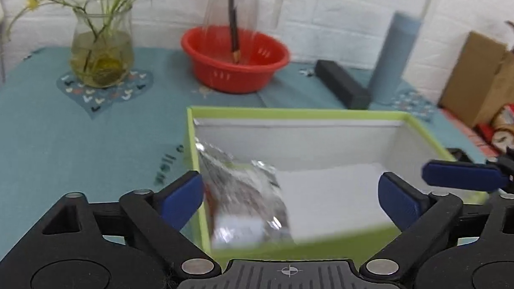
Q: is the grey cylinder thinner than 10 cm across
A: Yes
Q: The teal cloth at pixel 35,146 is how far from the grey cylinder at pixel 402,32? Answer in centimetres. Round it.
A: 61 cm
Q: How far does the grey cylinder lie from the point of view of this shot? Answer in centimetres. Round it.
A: 55 cm
